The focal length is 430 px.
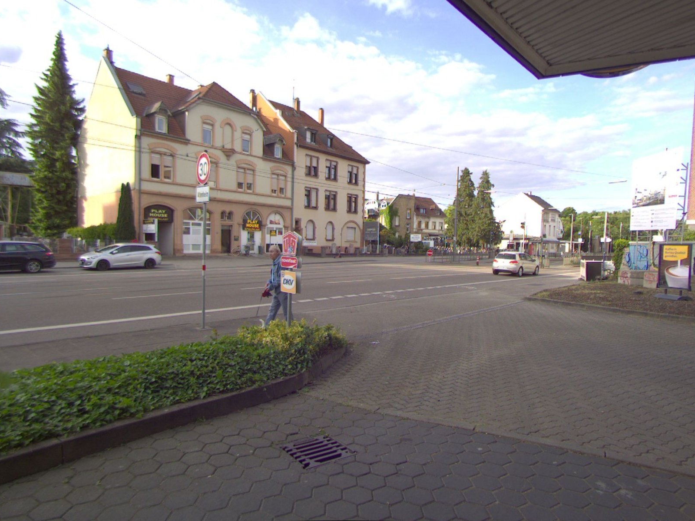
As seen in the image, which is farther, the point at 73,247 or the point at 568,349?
the point at 73,247

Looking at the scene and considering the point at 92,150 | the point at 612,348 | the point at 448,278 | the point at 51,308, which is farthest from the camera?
the point at 92,150

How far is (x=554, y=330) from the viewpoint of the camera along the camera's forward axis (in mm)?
8363

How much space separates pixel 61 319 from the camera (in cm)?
902

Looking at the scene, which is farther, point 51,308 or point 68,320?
point 51,308

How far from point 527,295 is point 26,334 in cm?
1329

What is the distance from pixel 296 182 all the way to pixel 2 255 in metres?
28.3

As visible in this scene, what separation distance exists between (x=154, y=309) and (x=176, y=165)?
1085 inches

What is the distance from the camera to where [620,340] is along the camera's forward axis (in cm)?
729

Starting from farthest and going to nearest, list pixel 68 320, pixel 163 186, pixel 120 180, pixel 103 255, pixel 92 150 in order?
pixel 92 150, pixel 163 186, pixel 120 180, pixel 103 255, pixel 68 320

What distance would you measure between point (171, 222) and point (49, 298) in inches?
982

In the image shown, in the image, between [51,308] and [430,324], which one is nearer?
[430,324]

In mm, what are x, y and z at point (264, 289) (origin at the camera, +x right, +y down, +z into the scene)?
(-1523, 515, 7809)

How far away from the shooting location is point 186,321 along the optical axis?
31.3 feet

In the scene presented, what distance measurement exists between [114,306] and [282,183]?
34.3 meters

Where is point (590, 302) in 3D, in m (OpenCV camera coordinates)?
(6.48, 1.09, 11.43)

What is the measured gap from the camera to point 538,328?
860cm

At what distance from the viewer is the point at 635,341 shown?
23.7ft

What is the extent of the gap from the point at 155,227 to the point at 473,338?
3498 centimetres

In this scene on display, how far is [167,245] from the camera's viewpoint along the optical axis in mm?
35804

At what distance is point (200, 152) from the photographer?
8.29 meters

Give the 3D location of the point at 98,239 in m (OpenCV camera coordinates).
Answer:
(-18.24, -1.49, 31.23)

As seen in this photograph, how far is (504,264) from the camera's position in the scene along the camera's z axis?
25955mm
